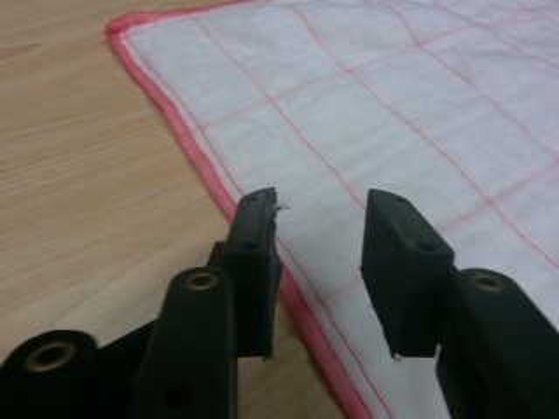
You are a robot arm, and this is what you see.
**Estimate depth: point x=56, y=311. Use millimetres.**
Looks like 127 millimetres.

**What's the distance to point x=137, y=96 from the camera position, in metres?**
Its depth is about 0.18 metres.

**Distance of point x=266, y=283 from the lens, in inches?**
I'd estimate 3 inches.

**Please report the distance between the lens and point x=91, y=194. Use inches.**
Around 6 inches.

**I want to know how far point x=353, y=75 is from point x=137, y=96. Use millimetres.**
Close to 108 millimetres.

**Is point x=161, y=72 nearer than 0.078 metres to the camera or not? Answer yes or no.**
No

